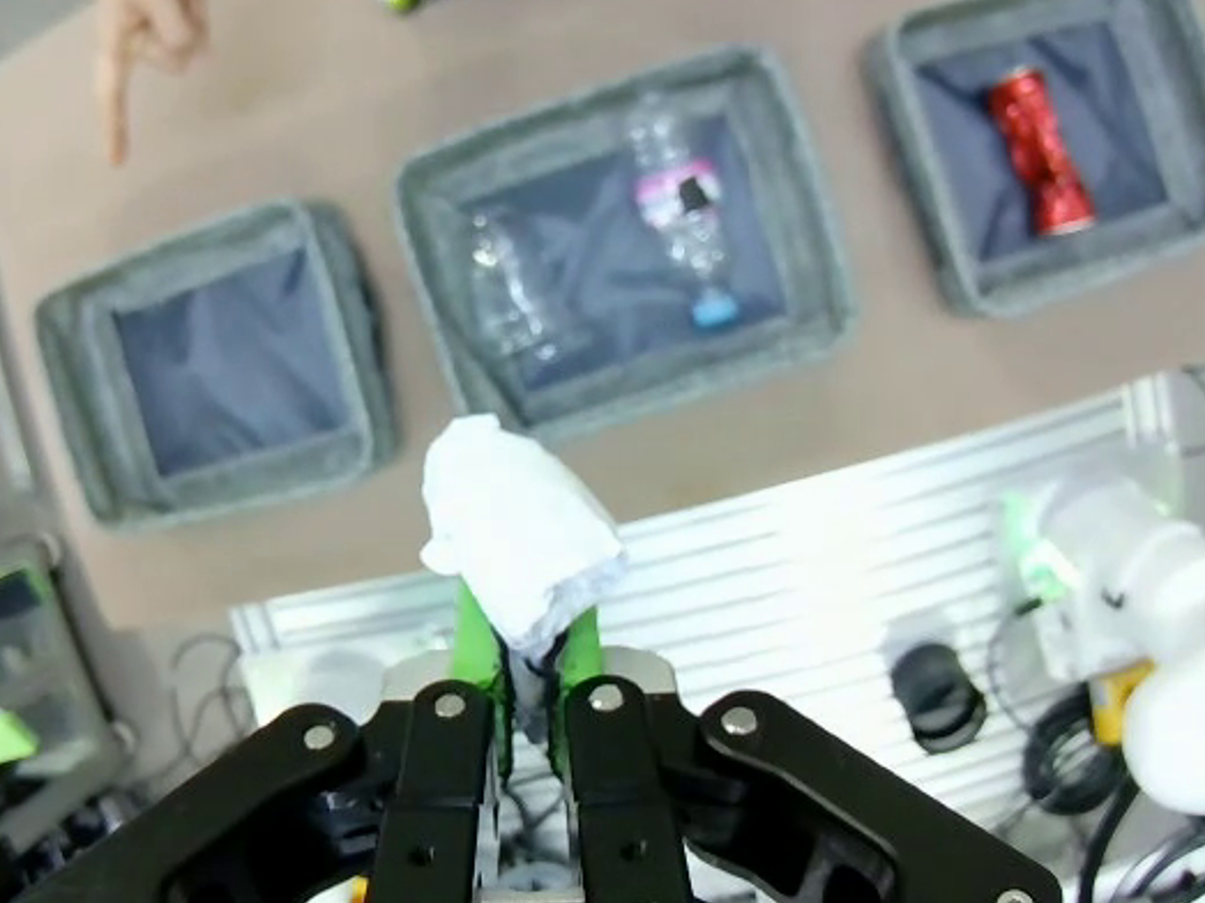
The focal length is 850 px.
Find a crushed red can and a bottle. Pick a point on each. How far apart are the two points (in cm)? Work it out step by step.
Crushed red can: pixel (1060, 206), depth ≈ 50.4 cm
Bottle: pixel (678, 190), depth ≈ 56.4 cm
Offset across the image ≈ 28.5 cm
Depth offset = 56.4 - 50.4 = 6.0 cm
Distance = √(offset across the image² + depth offset²) = √(28.5² + 6.0²) = 29.1 cm
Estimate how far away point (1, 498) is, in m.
1.864
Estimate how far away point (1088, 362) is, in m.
0.563
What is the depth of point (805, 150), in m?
0.521
